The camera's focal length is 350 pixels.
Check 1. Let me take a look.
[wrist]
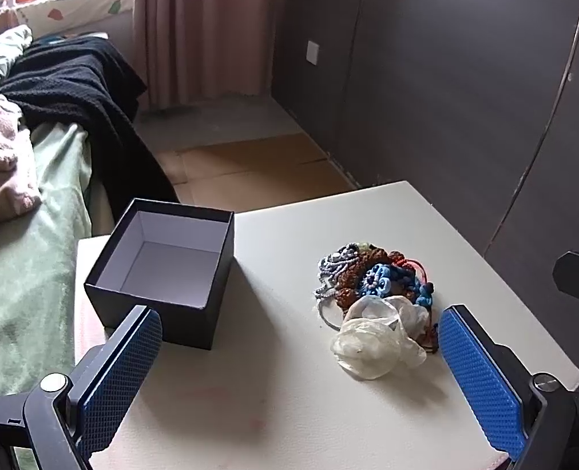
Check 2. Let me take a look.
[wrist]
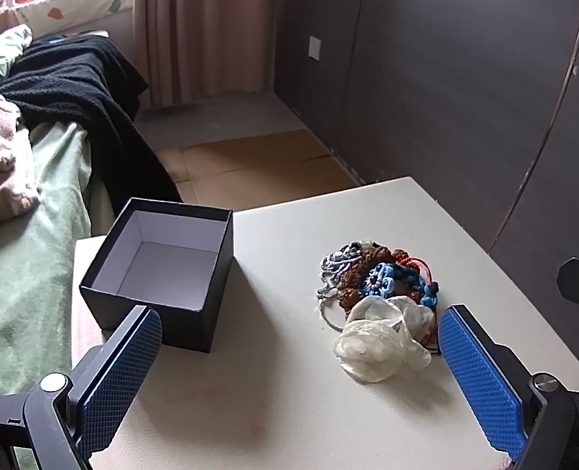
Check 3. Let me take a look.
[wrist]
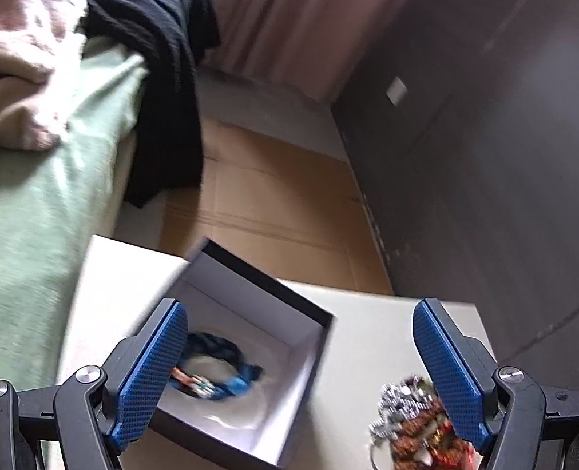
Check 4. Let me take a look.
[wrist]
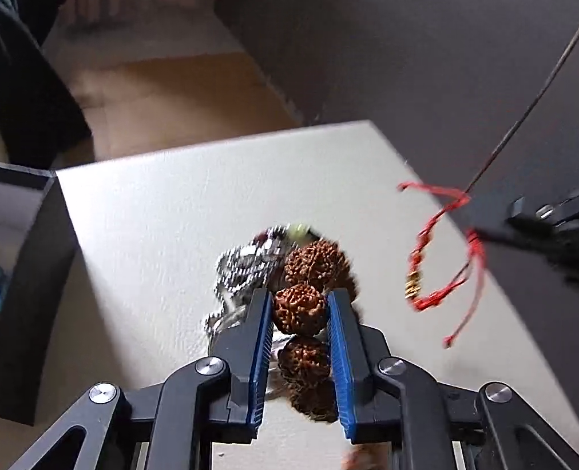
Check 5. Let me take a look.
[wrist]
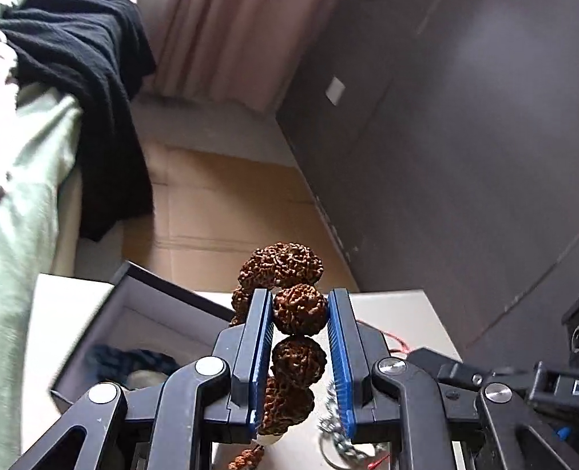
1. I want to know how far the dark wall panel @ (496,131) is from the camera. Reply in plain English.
It's about 27.0 inches away.
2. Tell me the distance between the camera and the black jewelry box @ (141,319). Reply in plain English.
It's about 10.5 inches away.
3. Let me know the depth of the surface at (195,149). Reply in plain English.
About 50.3 inches from the camera.
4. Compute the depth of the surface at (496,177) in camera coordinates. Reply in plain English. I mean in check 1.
The camera is 27.0 inches from the surface at (496,177).
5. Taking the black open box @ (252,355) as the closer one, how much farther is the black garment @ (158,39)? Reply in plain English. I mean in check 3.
Approximately 9.2 inches.
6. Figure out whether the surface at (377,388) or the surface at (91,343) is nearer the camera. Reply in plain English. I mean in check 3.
Should be the surface at (91,343).
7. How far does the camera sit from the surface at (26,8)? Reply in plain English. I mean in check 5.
23.6 inches from the camera.
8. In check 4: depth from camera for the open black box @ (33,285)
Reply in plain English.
5.1 inches from the camera.
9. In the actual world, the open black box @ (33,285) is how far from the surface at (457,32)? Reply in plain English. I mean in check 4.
Just about 27.6 inches.
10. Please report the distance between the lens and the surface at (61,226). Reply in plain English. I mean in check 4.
Around 6.2 inches.
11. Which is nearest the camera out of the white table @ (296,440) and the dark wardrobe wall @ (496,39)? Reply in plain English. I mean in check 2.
The white table is nearer the lens.
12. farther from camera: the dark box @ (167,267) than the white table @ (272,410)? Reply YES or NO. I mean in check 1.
YES
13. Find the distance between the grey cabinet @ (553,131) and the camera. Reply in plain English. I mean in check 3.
24.7 inches.
